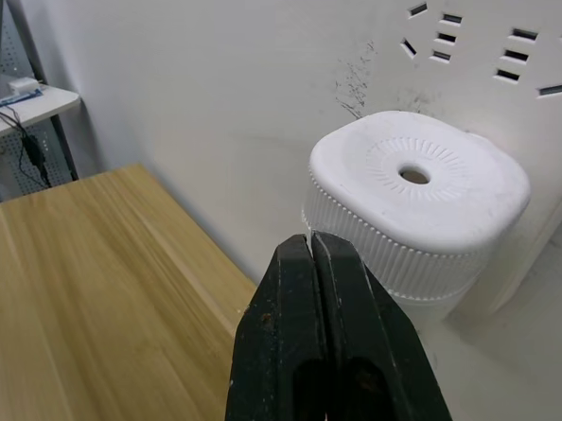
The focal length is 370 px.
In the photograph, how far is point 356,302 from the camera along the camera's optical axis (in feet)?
0.22

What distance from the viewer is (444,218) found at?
0.09 meters

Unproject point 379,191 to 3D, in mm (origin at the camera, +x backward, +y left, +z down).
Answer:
(-96, -26, -5)

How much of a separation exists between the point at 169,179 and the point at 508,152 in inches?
19.01

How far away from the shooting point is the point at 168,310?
374 millimetres

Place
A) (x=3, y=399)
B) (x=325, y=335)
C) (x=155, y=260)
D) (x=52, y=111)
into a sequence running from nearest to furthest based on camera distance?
(x=325, y=335), (x=3, y=399), (x=155, y=260), (x=52, y=111)

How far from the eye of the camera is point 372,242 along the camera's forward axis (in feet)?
0.29

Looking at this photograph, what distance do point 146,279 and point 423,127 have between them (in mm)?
361

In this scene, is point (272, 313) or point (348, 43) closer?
point (272, 313)

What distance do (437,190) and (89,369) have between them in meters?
0.34

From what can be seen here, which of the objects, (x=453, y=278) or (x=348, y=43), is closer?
(x=453, y=278)

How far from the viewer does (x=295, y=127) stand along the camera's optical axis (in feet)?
0.82

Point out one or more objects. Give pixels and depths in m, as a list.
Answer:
- side desk (59, 100): 0.875 m
- heater (415, 198): 0.095 m

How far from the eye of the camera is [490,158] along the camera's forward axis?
0.357ft

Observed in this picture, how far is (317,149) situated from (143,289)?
0.34m

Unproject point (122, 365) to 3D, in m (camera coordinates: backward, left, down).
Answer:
(-0.326, 0.141, 0.138)

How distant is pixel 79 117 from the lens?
0.90 m

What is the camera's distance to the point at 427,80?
0.437 ft
